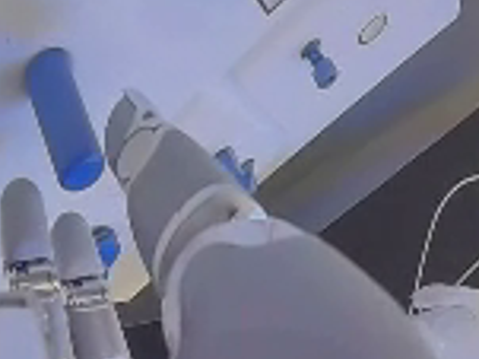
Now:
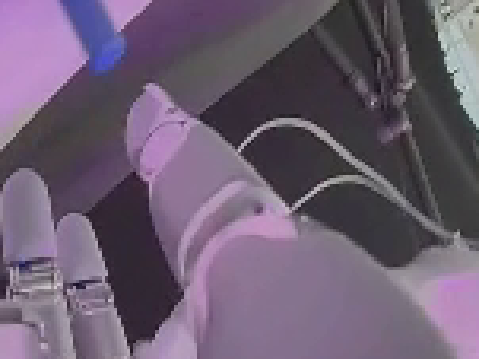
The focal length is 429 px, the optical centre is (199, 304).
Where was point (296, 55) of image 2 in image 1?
[473, 126]
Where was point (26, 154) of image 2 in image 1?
[278, 182]
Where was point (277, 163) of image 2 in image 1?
[459, 226]
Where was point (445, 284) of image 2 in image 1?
out of view
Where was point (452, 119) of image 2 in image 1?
out of view
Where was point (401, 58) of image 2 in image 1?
out of view
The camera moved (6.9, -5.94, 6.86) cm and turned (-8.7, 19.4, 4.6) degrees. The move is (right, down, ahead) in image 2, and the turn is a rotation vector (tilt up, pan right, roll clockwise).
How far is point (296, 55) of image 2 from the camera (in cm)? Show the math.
Same point in image 1: (473, 126)
Lens distortion: too large to triangulate
Depth ≈ 62.9 cm
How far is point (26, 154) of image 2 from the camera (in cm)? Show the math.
Same point in image 1: (278, 182)
Lens distortion: too large to triangulate
Depth ≈ 31.9 cm
